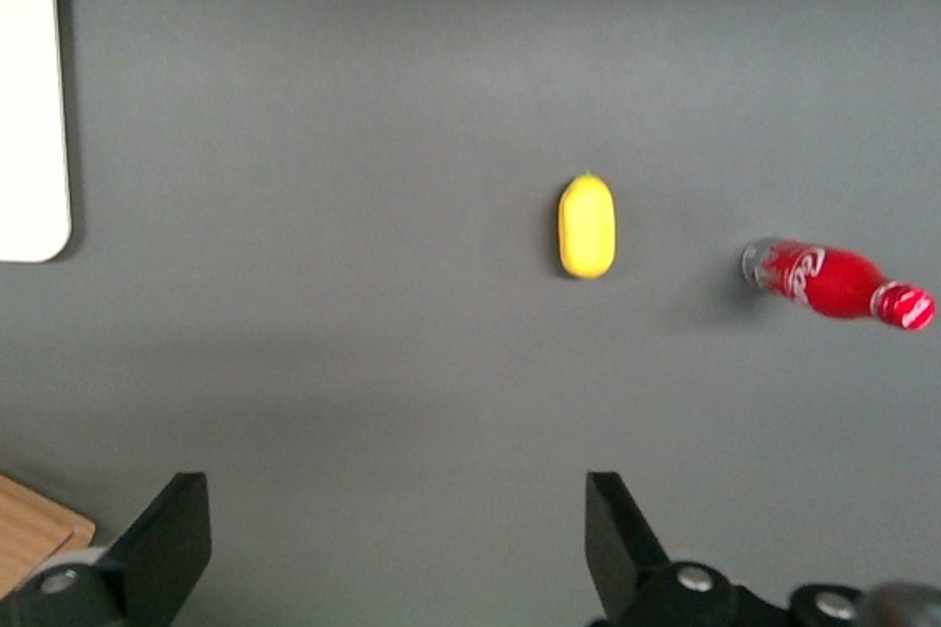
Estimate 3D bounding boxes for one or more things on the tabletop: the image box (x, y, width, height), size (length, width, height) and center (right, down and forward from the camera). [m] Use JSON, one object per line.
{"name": "red coca-cola bottle", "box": [741, 238, 193, 93], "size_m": [0.046, 0.036, 0.188], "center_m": [0.264, -0.029, 0.505]}

